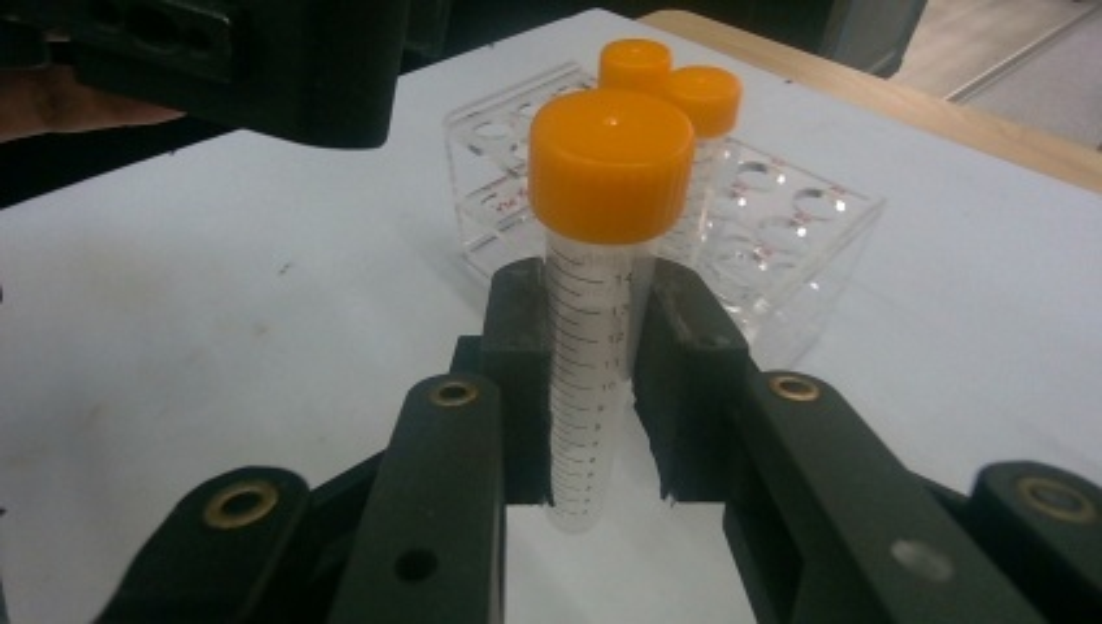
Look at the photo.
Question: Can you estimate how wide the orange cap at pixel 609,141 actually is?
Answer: Something like 1.8 cm.

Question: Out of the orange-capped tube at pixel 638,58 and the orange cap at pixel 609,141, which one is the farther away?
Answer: Probably the orange-capped tube.

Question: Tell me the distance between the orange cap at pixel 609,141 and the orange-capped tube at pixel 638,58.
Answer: It comes to 11.2 cm.

